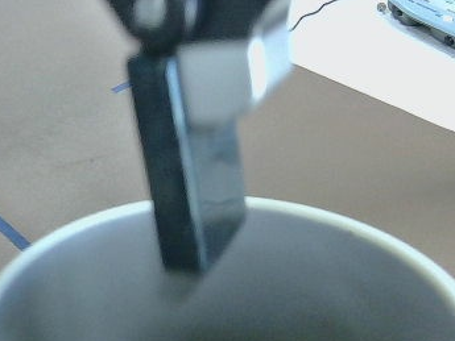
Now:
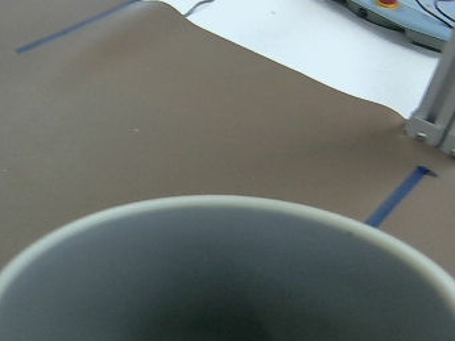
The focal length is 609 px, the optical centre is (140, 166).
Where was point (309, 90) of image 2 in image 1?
[412, 127]
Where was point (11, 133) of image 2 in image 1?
[117, 174]
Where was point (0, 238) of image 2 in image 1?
hidden
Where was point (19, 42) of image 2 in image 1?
[114, 81]
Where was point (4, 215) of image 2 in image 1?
hidden
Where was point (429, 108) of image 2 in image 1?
out of view
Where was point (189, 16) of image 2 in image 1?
hidden
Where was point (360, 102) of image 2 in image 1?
out of view
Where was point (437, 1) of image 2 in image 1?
out of view
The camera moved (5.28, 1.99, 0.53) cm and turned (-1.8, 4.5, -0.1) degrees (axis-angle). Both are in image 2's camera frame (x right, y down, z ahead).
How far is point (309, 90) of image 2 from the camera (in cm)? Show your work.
Same point in image 1: (412, 127)
Lens distortion: small
Without the rotation = (412, 127) rotated by (1.8, -4.5, 0.1) degrees = (357, 110)
Parallax in x = 357 − 309 = 48 px
Pixels from centre = 357 − 140 = 217 px
Depth = (focal length × move right − pixels from centre × move ahead) ÷ parallax = (609 × 5.28 − 217 × 0.53) ÷ 48 = (3215.52 − 115.01) ÷ 48 = 3100.51 ÷ 48 = 64.6 cm
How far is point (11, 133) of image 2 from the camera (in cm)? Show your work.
Same point in image 1: (117, 174)
Lens distortion: small
Without the rotation = (117, 174) rotated by (1.8, -4.5, 0.1) degrees = (69, 155)
Parallax in x = 69 − 11 = 58 px
Pixels from centre = 69 − 140 = -71 px
Depth = (focal length × move right − pixels from centre × move ahead) ÷ parallax = (609 × 5.28 − (-71) × 0.53) ÷ 58 = (3215.52 − (-37.63)) ÷ 58 = 3253.15 ÷ 58 = 56.1 cm
